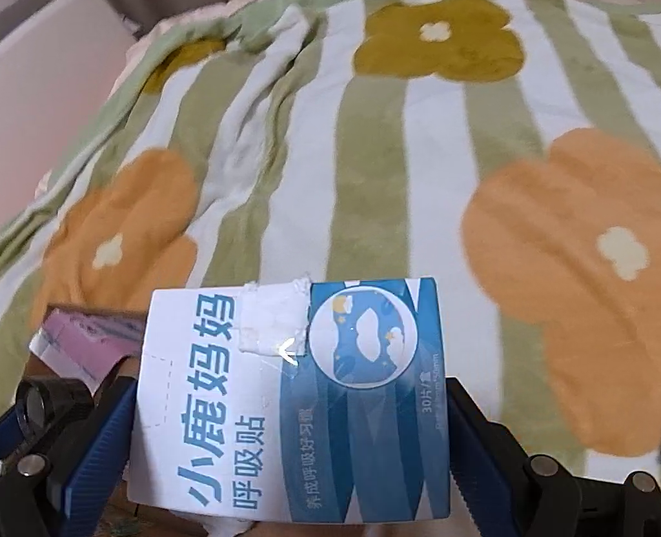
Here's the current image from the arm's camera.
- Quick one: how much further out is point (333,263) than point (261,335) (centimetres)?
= 24.8
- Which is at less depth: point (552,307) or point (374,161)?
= point (552,307)
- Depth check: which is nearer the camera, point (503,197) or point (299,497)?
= point (299,497)
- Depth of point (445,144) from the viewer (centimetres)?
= 36.7
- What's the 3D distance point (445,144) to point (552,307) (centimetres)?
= 19.2
